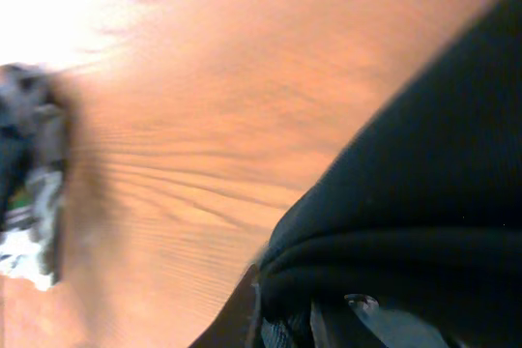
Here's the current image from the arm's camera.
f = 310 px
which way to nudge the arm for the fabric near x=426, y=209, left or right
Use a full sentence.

With the gripper as reference, the fabric near x=426, y=209 sits to the right.

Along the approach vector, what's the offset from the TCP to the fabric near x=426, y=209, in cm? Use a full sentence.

Measured along the approach axis, the fingertips are short of the fabric near x=426, y=209 by 5.8 cm.

